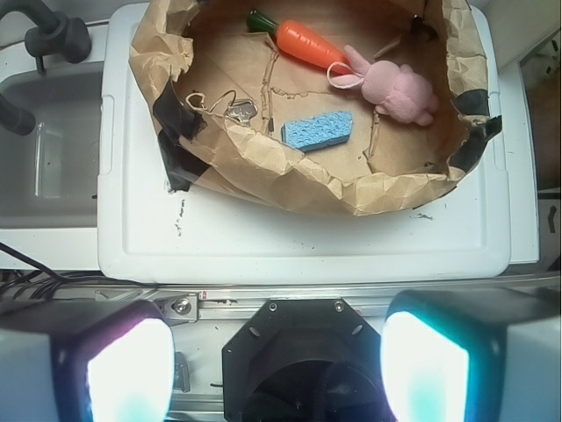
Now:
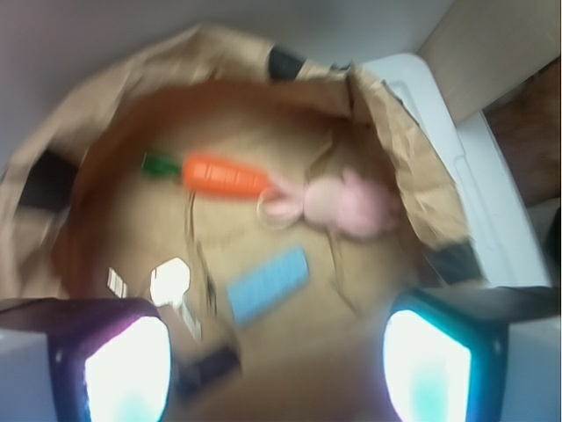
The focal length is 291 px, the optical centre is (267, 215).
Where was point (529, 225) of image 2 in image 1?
[532, 172]
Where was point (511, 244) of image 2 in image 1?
[513, 180]
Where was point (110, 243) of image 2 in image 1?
[202, 69]
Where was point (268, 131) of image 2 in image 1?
[351, 23]
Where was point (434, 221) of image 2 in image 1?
[465, 75]
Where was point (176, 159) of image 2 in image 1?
[274, 23]
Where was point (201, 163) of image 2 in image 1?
[295, 26]
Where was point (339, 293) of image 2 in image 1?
[367, 162]
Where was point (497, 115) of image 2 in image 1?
[530, 82]
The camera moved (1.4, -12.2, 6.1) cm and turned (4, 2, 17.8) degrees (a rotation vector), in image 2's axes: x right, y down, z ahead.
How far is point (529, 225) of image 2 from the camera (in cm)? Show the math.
Same point in image 1: (532, 172)
Lens distortion: too large to triangulate
Estimated depth ≈ 24.7 cm
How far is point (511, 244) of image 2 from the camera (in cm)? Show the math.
Same point in image 1: (513, 180)
Lens distortion: too large to triangulate
Estimated depth ≈ 24.5 cm
